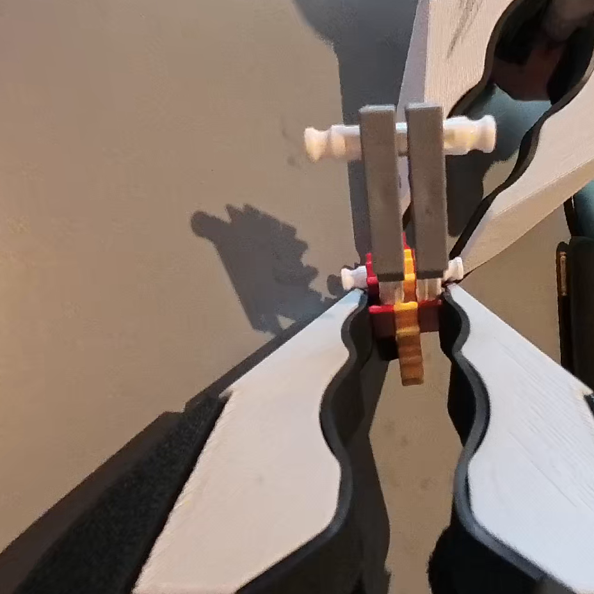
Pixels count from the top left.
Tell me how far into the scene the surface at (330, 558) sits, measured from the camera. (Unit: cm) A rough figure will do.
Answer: 7 centimetres
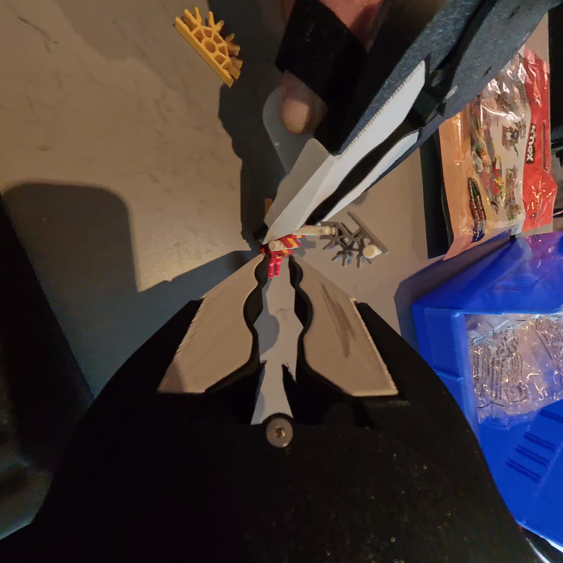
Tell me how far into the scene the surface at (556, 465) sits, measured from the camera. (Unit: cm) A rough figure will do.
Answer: 24 centimetres
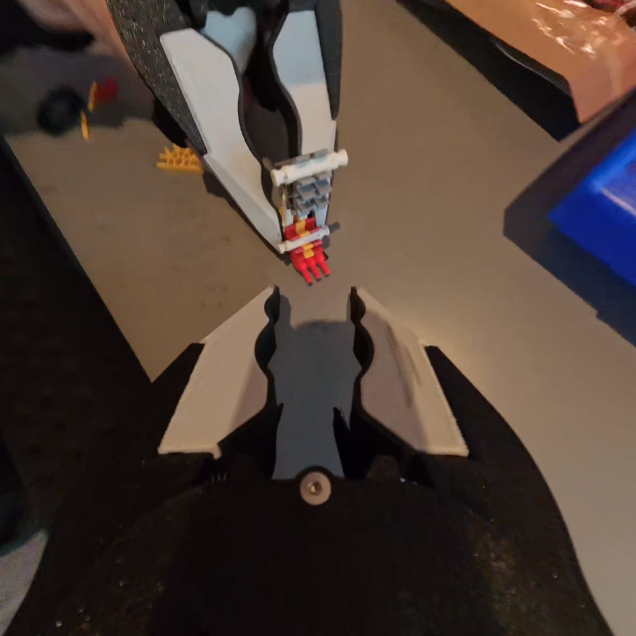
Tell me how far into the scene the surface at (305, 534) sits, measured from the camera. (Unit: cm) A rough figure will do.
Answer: 5 centimetres
